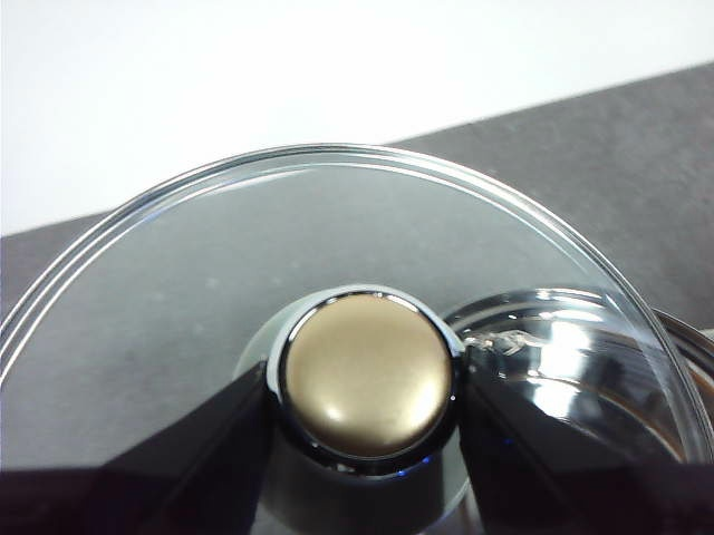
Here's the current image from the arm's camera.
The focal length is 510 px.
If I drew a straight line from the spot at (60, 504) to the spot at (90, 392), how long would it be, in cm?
approximately 55.2 centimetres
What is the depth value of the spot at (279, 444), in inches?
approximately 4.5 inches
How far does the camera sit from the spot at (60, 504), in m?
approximately 0.053 metres
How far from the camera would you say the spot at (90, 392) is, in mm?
approximately 531 millimetres
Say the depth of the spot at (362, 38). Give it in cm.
approximately 66.7 centimetres
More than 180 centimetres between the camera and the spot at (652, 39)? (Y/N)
N
